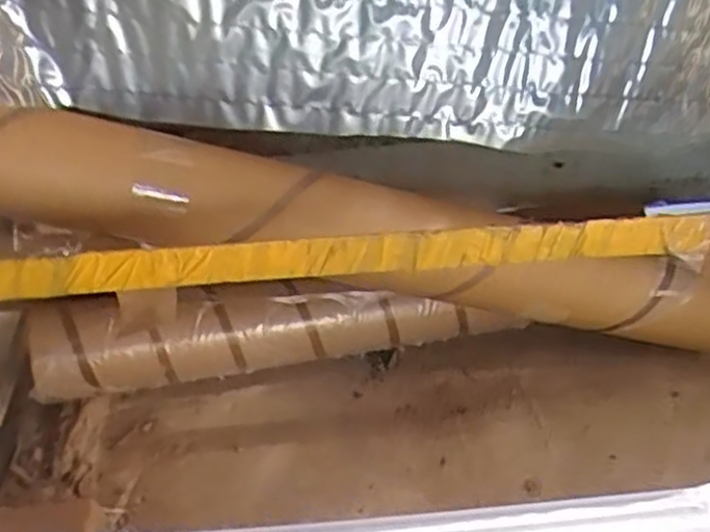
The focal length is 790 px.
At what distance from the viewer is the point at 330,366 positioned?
0.878m

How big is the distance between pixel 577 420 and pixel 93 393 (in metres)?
0.481

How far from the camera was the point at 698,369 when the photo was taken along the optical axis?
2.781ft

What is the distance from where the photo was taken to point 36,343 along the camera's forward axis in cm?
73.2

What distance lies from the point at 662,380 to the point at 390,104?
1.382 feet

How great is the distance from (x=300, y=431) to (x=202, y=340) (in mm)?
133

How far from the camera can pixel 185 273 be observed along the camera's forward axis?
1.756ft

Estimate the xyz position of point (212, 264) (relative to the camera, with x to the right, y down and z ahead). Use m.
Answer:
(-0.098, -0.001, 0.537)

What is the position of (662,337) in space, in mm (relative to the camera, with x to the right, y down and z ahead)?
(320, 74, 842)

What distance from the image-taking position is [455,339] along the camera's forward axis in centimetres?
90.0

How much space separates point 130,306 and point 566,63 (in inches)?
16.50

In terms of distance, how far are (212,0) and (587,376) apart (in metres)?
0.532

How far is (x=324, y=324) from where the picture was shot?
81.6cm

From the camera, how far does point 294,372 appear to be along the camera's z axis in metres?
0.875

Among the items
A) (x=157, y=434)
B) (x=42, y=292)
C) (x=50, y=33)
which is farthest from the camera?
(x=157, y=434)

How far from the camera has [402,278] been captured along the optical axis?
2.330ft

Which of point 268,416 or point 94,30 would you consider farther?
point 268,416

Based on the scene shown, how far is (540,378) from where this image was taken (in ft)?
2.796

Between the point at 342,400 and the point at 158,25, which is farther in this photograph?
the point at 342,400

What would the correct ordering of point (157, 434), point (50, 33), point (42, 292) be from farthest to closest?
point (157, 434) → point (50, 33) → point (42, 292)

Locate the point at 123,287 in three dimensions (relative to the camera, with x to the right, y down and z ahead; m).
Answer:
(-0.160, 0.015, 0.535)

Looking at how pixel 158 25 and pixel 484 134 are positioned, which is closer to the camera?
pixel 158 25

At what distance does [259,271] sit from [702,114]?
458 millimetres
